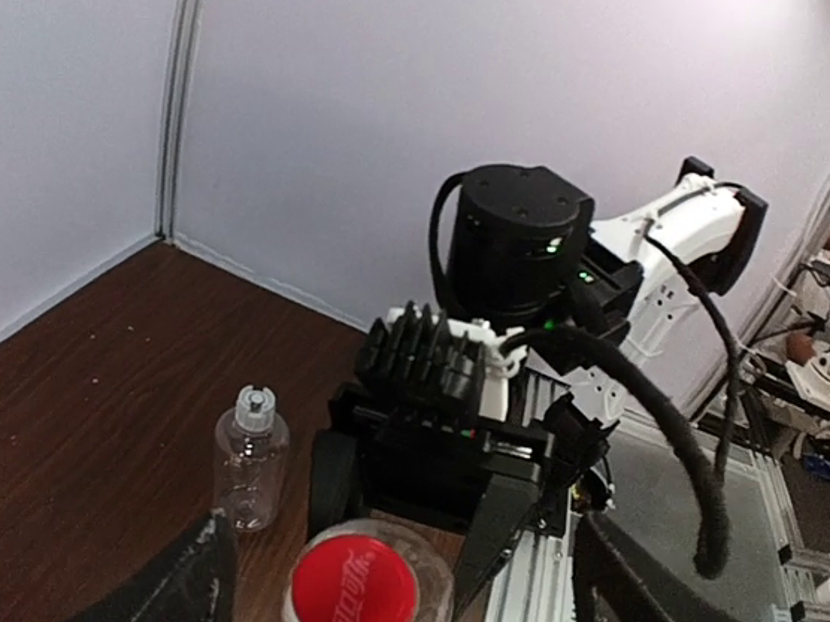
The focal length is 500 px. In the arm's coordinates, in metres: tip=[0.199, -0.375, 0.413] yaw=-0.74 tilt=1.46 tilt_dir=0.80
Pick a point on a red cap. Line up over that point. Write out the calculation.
Red cap: pixel (351, 580)
Where the gripper would land: (385, 576)
Error right in the picture ~ -0.008 m
Error up in the picture ~ -0.002 m
Picture right, in the arm's axes = (cos(yaw), sin(yaw)) = (cos(-0.74), sin(-0.74)) = (0.738, -0.674)
Picture up, in the arm's axes = (-sin(yaw), cos(yaw)) = (0.674, 0.738)
Move = error right * picture right + error up * picture up = -0.008 * (0.738, -0.674) + (-0.002) * (0.674, 0.738) = (-0.007, 0.004) m
Goal = tip + move = (0.199, -0.375) + (-0.007, 0.004) = (0.192, -0.371) m
Length of the move = sqrt((-0.007)**2 + 0.004**2) = 0.008 m
Already lined up (within 0.02 m)? 0.008 < 0.02, so yes
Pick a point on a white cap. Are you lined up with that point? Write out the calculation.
White cap: pixel (256, 400)
Where the gripper would land: (385, 576)
Error right in the picture ~ -0.067 m
Error up in the picture ~ 0.231 m
Picture right, in the arm's axes = (cos(yaw), sin(yaw)) = (cos(-0.74), sin(-0.74)) = (0.738, -0.674)
Picture up, in the arm's axes = (-sin(yaw), cos(yaw)) = (0.674, 0.738)
Move = error right * picture right + error up * picture up = -0.067 * (0.738, -0.674) + 0.231 * (0.674, 0.738) = (0.106, 0.216) m
Goal = tip + move = (0.199, -0.375) + (0.106, 0.216) = (0.305, -0.159) m
Length of the move = sqrt(0.106**2 + 0.216**2) = 0.241 m
Lined up (within 0.02 m)? 0.241 >= 0.02, so no
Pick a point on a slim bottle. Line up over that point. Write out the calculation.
Slim bottle: pixel (253, 437)
Where the gripper would land: (385, 576)
Error right in the picture ~ -0.066 m
Error up in the picture ~ 0.219 m
Picture right, in the arm's axes = (cos(yaw), sin(yaw)) = (cos(-0.74), sin(-0.74)) = (0.738, -0.674)
Picture up, in the arm's axes = (-sin(yaw), cos(yaw)) = (0.674, 0.738)
Move = error right * picture right + error up * picture up = -0.066 * (0.738, -0.674) + 0.219 * (0.674, 0.738) = (0.099, 0.206) m
Goal = tip + move = (0.199, -0.375) + (0.099, 0.206) = (0.298, -0.169) m
Length of the move = sqrt(0.099**2 + 0.206**2) = 0.229 m
Already lined up (within 0.02 m)? 0.229 >= 0.02, so no
